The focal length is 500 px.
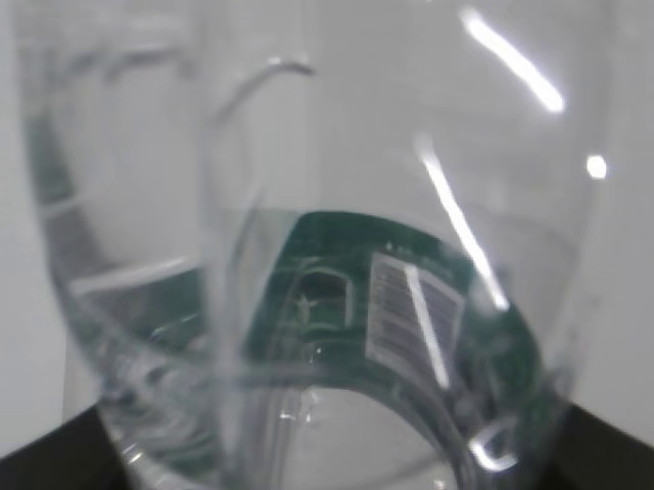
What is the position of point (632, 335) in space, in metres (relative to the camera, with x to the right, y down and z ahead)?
(0.201, 0.072, 0.336)

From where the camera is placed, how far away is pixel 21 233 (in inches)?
13.76

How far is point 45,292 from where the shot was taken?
1.248 feet

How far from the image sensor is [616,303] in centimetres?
33.7

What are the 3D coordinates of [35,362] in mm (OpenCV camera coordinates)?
(-216, 100, 371)

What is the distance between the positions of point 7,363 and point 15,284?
53 millimetres

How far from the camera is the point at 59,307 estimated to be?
1.307ft

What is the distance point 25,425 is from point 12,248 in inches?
5.09

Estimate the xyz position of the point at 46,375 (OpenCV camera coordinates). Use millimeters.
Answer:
(-215, 113, 385)

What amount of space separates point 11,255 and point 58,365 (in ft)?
0.364

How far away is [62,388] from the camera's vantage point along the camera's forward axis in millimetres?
409

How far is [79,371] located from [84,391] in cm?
2.4

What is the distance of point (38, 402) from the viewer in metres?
0.376

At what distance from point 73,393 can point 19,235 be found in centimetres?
15.8

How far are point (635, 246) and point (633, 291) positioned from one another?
30 mm

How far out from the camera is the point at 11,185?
0.336 meters

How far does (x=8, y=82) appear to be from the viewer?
0.327m

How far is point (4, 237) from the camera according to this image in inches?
13.05
